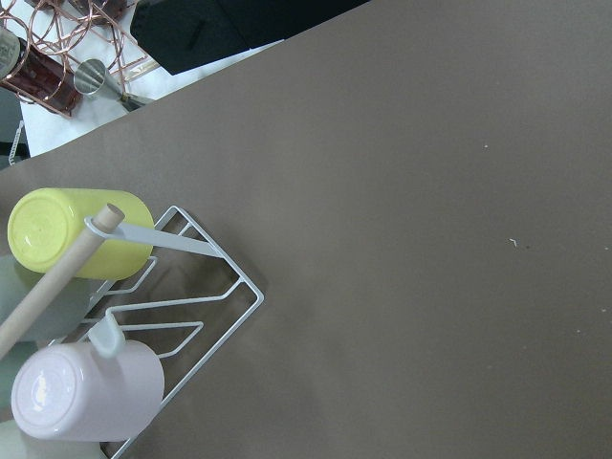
Q: State how much farther from the camera the spot at x=197, y=47 is than the spot at x=577, y=228. Measure in centimetres.
A: about 14.4 cm
Q: Depth of the spot at x=482, y=44 from the viewer in centimetres?
A: about 40.2 cm
Q: Compute the norm of the vector from the spot at x=577, y=228 to the spot at x=197, y=47. Measure in centimetres.
A: about 42.9 cm
